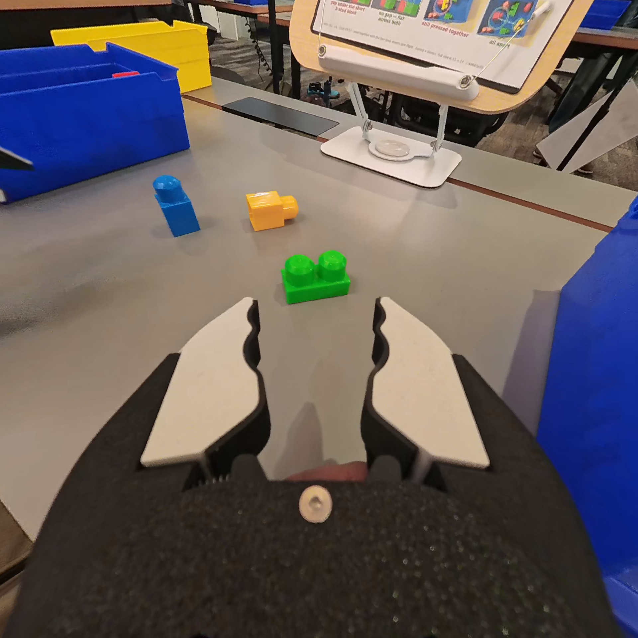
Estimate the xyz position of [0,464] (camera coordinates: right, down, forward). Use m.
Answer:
(-0.203, 0.093, 0.170)

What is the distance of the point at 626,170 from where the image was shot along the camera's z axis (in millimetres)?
2279

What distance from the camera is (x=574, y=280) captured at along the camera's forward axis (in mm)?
272

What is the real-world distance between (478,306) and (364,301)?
0.12 meters

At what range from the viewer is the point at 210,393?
7.6 cm

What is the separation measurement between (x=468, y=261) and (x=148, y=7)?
1025 mm

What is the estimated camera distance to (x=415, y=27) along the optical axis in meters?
0.32

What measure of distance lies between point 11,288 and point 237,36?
20.420 ft

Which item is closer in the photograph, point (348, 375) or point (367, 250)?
point (348, 375)

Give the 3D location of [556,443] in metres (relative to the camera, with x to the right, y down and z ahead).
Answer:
(0.150, 0.079, 0.170)

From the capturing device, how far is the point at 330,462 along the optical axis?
0.594 feet

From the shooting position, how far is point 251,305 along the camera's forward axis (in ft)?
0.38

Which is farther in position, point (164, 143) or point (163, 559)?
point (164, 143)

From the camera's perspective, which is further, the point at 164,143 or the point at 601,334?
the point at 164,143

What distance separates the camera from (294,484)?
52 millimetres

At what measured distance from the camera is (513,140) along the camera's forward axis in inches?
101.57

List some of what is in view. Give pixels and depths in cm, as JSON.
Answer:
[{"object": "green block", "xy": [315, 276], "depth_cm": 26.3}, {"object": "grey tabletop", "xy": [431, 262], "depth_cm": 31.4}, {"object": "blue bin", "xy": [86, 110], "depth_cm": 33.4}]

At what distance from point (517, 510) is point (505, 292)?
0.29 m
